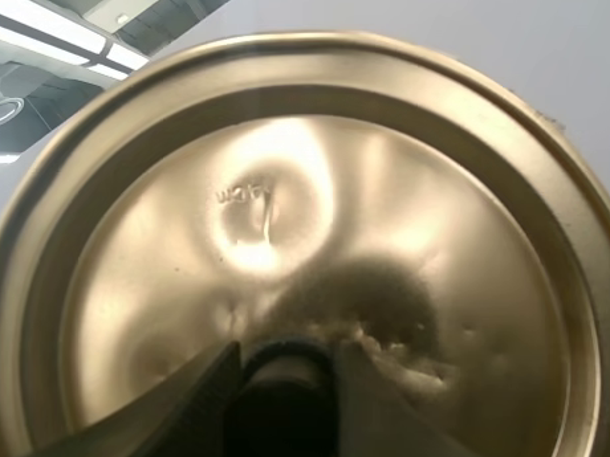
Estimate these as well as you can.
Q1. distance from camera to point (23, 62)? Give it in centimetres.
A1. Roughly 200.8 centimetres

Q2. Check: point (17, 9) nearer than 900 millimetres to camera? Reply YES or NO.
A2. NO

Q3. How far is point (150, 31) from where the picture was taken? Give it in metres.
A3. Roughly 2.128 metres

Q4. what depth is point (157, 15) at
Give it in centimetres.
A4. Roughly 212.4 centimetres

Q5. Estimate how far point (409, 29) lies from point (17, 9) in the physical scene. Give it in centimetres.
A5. Roughly 174.0 centimetres

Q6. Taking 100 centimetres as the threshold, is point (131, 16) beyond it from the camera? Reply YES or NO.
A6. YES

